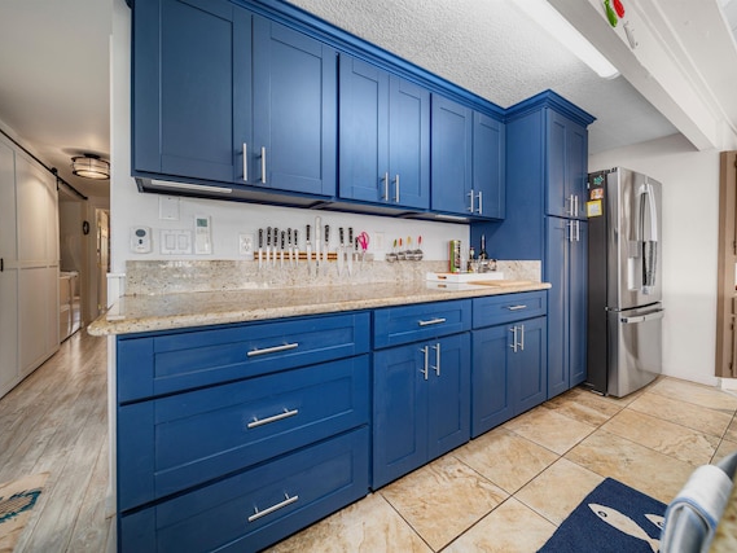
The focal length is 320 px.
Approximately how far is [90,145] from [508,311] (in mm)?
4761

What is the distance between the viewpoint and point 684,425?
211 cm

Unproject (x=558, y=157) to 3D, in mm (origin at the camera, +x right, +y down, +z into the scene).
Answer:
(1507, -939, 2443)

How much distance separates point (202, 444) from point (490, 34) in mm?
2367

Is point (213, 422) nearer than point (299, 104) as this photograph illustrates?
Yes

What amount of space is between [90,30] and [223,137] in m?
1.38

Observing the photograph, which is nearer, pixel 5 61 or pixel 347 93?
pixel 347 93

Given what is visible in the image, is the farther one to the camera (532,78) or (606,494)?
(532,78)

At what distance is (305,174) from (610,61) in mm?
1699

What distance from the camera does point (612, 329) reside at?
8.22 feet

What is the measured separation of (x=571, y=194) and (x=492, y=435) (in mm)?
1979

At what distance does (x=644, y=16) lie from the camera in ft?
5.25

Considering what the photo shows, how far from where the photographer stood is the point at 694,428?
2.07 m

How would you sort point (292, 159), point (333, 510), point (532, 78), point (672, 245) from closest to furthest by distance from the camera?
point (333, 510), point (292, 159), point (532, 78), point (672, 245)

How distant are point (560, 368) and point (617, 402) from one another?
1.80 ft

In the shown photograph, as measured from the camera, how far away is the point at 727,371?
2.69 meters

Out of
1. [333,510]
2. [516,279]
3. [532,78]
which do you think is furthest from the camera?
[516,279]

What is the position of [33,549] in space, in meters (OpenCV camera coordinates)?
(-1.34, 1.10, 1.37)

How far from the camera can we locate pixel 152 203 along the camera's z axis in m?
1.62

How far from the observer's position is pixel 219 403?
1139 millimetres

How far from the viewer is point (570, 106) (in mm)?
2464

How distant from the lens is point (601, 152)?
11.6 ft

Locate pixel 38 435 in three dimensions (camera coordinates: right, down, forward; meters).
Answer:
(-2.15, 1.04, 2.23)
